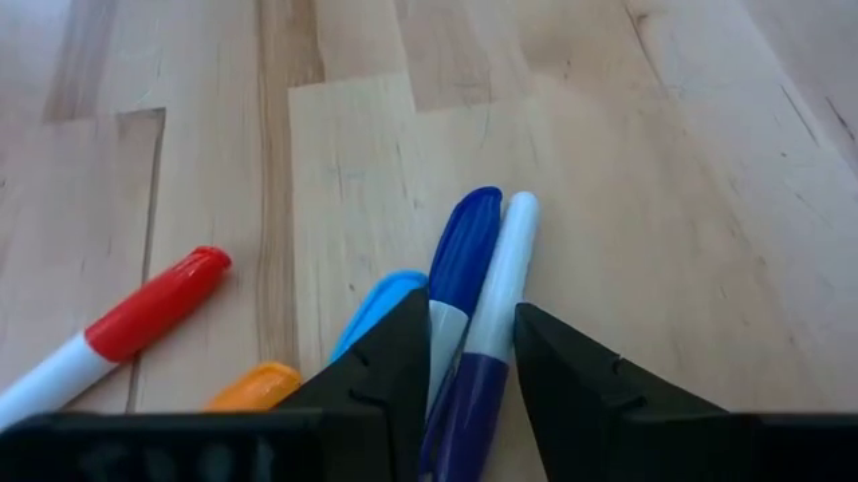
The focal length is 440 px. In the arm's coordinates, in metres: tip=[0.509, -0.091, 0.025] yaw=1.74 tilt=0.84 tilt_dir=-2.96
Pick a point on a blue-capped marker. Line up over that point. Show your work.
Blue-capped marker: at (467, 241)
Where the gripper would land: (472, 320)
Error right in the picture ≈ -0.001 m
Error up in the picture ≈ 0.019 m
Picture right, in the arm's axes = (cos(yaw), sin(yaw)) = (cos(1.74), sin(1.74)) = (-0.168, 0.986)
Picture up, in the arm's axes = (-sin(yaw), cos(yaw)) = (-0.986, -0.168)
Move = error right * picture right + error up * picture up = -0.001 * (-0.168, 0.986) + 0.019 * (-0.986, -0.168) = (-0.019, -0.004) m
Target = tip + move = (0.509, -0.091) + (-0.019, -0.004) = (0.490, -0.095) m
Length of the move = sqrt((-0.019)^2 + (-0.004)^2) = 0.019 m
Lined up before the move (within 0.02 m)? 0.019 < 0.02, so yes
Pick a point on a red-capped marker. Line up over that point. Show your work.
Red-capped marker: at (148, 315)
Where the gripper would land: (472, 320)
Error right in the picture ≈ -0.082 m
Error up in the picture ≈ 0.001 m
Picture right, in the arm's axes = (cos(yaw), sin(yaw)) = (cos(1.74), sin(1.74)) = (-0.168, 0.986)
Picture up, in the arm's axes = (-sin(yaw), cos(yaw)) = (-0.986, -0.168)
Move = error right * picture right + error up * picture up = -0.082 * (-0.168, 0.986) + 0.001 * (-0.986, -0.168) = (0.013, -0.081) m
Target = tip + move = (0.509, -0.091) + (0.013, -0.081) = (0.522, -0.172) m
Length of the move = sqrt(0.013^2 + (-0.081)^2) = 0.082 m
Lined up before the move (within 0.02 m)? 0.082 >= 0.02, so no
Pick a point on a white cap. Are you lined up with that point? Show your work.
White cap: at (506, 261)
Where the gripper would land: (472, 320)
Error right in the picture ≈ 0.010 m
Error up in the picture ≈ 0.015 m
Picture right, in the arm's axes = (cos(yaw), sin(yaw)) = (cos(1.74), sin(1.74)) = (-0.168, 0.986)
Picture up, in the arm's axes = (-sin(yaw), cos(yaw)) = (-0.986, -0.168)
Move = error right * picture right + error up * picture up = 0.010 * (-0.168, 0.986) + 0.015 * (-0.986, -0.168) = (-0.016, 0.007) m
Target = tip + move = (0.509, -0.091) + (-0.016, 0.007) = (0.493, -0.084) m
Length of the move = sqrt((-0.016)^2 + 0.007^2) = 0.017 m
Lined up (within 0.02 m)? 0.017 < 0.02, so yes
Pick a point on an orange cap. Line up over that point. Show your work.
Orange cap: at (255, 388)
Where the gripper would land: (472, 320)
Error right in the picture ≈ -0.052 m
Error up in the picture ≈ -0.017 m
Picture right, in the arm's axes = (cos(yaw), sin(yaw)) = (cos(1.74), sin(1.74)) = (-0.168, 0.986)
Picture up, in the arm's axes = (-sin(yaw), cos(yaw)) = (-0.986, -0.168)
Move = error right * picture right + error up * picture up = -0.052 * (-0.168, 0.986) + (-0.017) * (-0.986, -0.168) = (0.025, -0.048) m
Target = tip + move = (0.509, -0.091) + (0.025, -0.048) = (0.534, -0.139) m
Length of the move = sqrt(0.025^2 + (-0.048)^2) = 0.054 m
Lined up before the move (within 0.02 m)? 0.054 >= 0.02, so no
